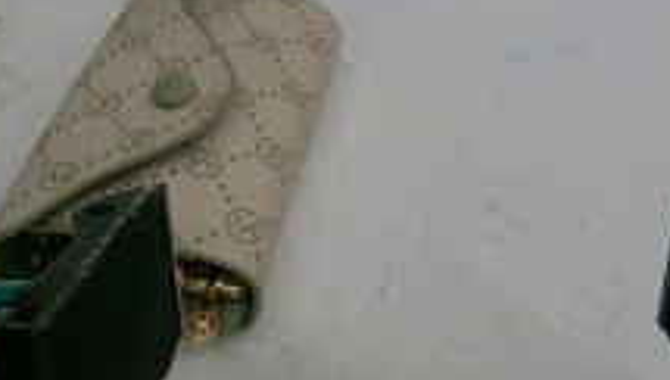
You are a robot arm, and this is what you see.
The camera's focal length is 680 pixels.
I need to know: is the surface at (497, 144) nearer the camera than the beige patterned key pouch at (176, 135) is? no
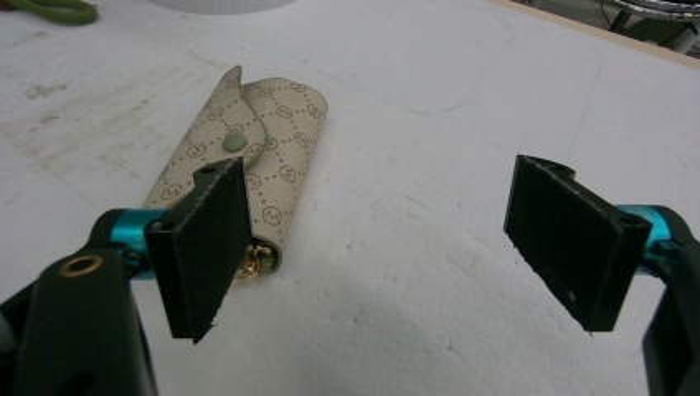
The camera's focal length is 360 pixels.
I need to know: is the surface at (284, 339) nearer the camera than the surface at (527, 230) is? no
